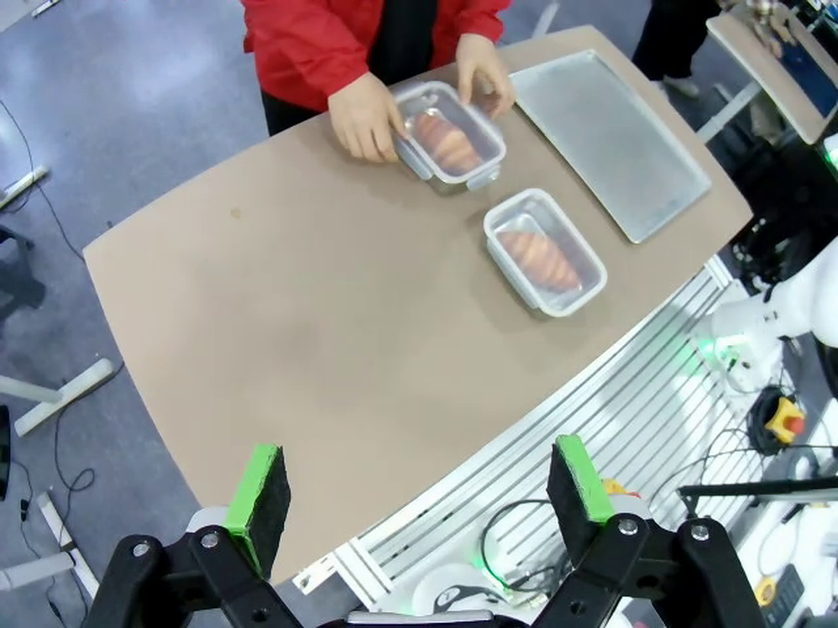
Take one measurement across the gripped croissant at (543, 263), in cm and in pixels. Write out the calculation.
Actual size ~ 11.5 cm
Opposite edges: (519, 231), (563, 289)
Size in the image = sqrt((563 - 519)**2 + (289 - 231)**2) = 73 px
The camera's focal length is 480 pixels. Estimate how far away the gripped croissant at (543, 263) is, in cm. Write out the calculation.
Depth = focal length * actual size / size in the image = 480 * 11.5 / 73 = 75.6 cm
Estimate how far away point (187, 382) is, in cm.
60.8
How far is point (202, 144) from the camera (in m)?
1.682
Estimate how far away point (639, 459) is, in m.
0.822
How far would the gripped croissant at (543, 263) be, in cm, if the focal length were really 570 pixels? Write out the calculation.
Depth = focal length * actual size / size in the image = 570 * 11.5 / 73 = 89.8 cm
